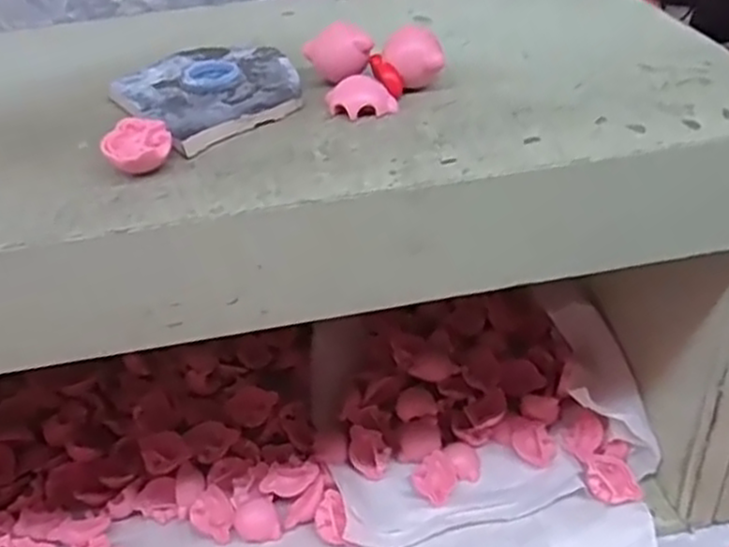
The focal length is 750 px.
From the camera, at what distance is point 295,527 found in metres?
0.48

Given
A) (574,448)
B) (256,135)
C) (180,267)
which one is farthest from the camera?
(574,448)

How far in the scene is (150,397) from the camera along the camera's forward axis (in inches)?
21.30

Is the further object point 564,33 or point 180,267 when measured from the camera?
point 564,33

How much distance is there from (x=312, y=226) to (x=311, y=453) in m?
0.26

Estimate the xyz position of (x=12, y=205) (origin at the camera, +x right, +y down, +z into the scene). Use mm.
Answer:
(-145, -28, 307)

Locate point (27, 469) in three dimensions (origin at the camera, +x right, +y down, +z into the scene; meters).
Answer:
(-0.235, 0.137, 0.521)

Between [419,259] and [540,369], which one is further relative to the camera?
[540,369]

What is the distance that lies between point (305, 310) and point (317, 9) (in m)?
0.26

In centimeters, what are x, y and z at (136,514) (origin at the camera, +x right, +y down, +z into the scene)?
(-15.2, 16.1, 49.8)

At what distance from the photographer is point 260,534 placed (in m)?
0.48

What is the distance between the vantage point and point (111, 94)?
38.2cm

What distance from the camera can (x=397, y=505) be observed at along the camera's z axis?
0.49 meters

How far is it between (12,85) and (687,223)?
0.36 m

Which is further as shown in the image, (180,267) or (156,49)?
(156,49)

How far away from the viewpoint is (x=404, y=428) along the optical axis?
1.743 feet

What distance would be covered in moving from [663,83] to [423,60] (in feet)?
0.38

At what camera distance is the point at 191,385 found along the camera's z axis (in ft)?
1.84

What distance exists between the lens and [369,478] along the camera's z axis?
510 millimetres

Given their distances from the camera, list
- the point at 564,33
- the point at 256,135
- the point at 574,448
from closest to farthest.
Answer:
the point at 256,135
the point at 564,33
the point at 574,448

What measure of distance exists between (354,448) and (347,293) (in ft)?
0.75

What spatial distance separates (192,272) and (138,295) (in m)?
0.02

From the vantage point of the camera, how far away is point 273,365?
23.65 inches
